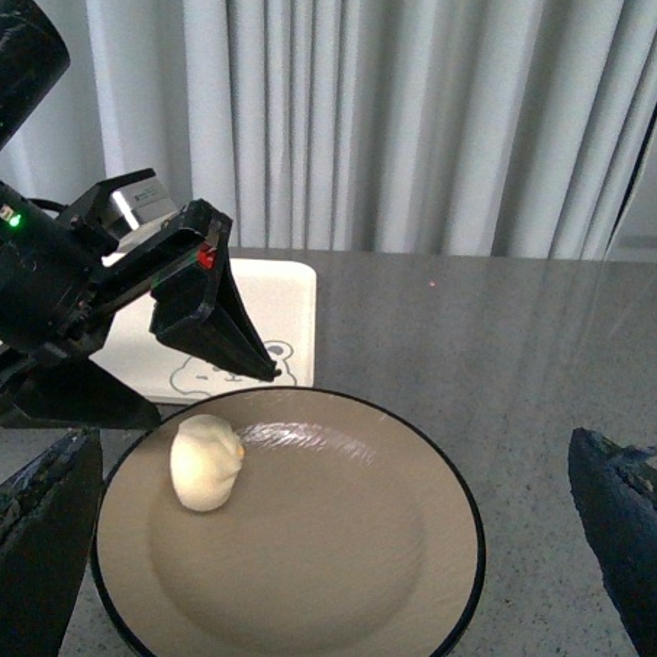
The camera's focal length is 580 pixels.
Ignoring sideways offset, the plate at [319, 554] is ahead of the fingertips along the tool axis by 5.9 inches.
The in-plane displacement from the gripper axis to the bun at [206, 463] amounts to 2.0 inches left and 7.2 inches down.
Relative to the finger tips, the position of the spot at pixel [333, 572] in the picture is lower.
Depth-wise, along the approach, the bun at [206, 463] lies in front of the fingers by 7.2 inches.
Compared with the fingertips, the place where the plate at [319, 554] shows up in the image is lower.
